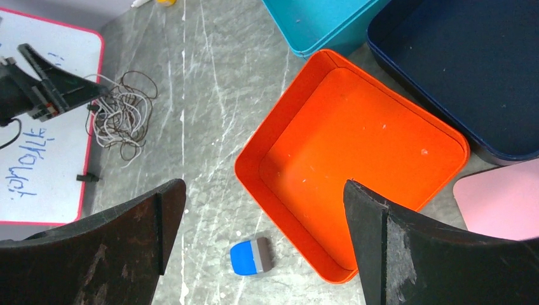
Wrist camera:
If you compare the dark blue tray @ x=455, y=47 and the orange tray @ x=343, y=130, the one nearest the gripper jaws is the orange tray.
